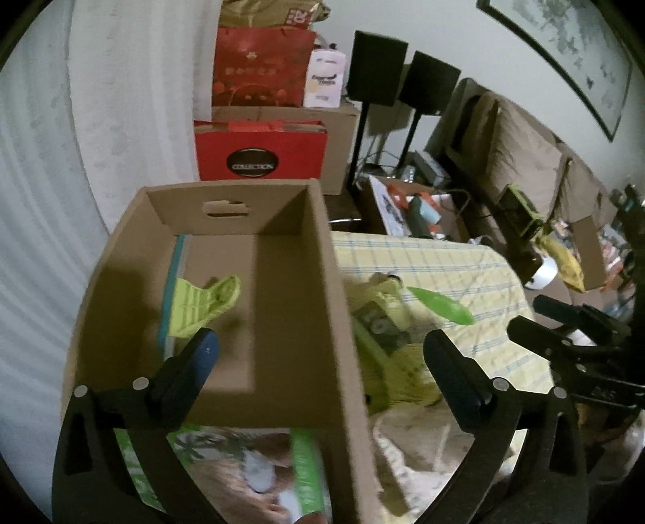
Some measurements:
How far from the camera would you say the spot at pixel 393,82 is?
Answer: Approximately 55.4cm.
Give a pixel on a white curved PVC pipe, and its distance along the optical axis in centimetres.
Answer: This photo doesn't show any white curved PVC pipe.
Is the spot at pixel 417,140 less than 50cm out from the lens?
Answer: No.
